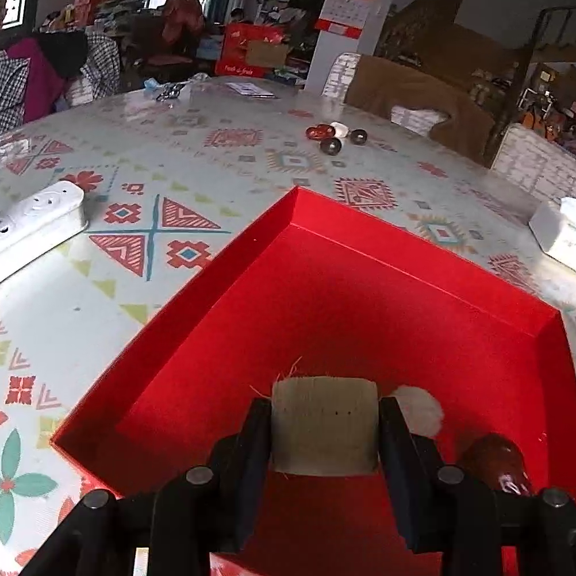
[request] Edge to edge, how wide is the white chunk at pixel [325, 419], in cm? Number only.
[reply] 3.3
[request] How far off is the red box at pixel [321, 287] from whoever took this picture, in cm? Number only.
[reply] 23.5
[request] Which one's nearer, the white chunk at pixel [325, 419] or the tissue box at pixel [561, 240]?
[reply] white chunk
